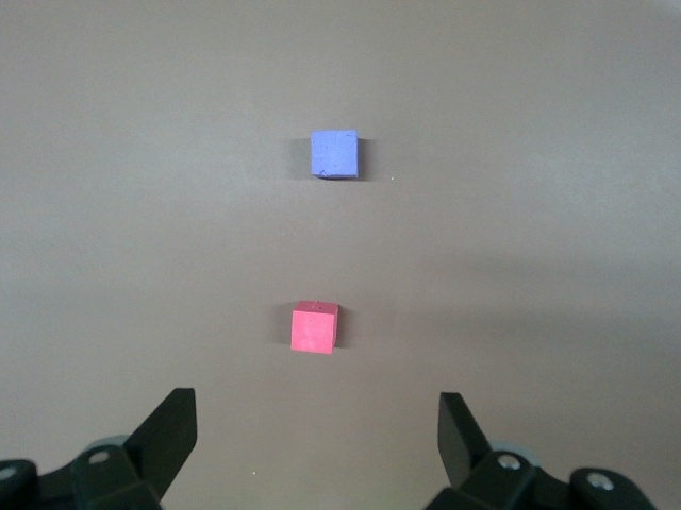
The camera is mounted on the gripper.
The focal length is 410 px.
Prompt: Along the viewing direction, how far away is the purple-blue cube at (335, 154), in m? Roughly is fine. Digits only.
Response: 0.55

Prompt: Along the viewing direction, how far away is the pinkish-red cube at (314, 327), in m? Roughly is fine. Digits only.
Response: 0.59

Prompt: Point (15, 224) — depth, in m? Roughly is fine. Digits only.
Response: 0.66

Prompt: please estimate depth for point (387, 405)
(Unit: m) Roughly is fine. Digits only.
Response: 0.65

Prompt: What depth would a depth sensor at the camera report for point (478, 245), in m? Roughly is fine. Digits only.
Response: 0.61

